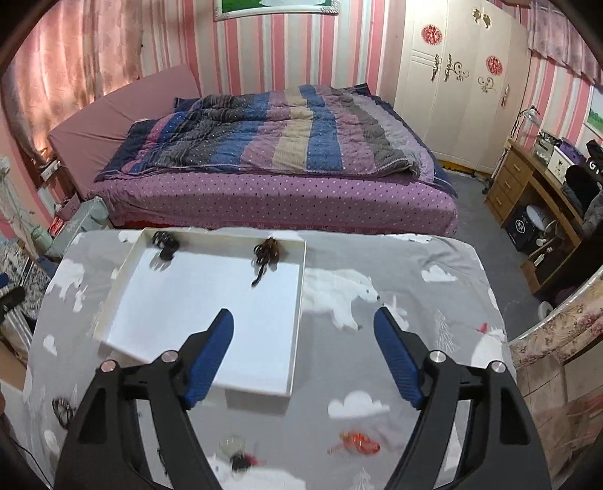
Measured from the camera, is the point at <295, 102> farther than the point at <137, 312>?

Yep

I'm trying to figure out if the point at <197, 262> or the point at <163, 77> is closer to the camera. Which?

The point at <197, 262>

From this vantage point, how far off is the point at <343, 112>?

Approximately 150.3 cm

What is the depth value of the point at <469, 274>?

Approximately 37.6 cm

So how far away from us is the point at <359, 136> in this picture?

Approximately 120.0 cm

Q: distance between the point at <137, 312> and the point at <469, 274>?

Approximately 62.2 cm

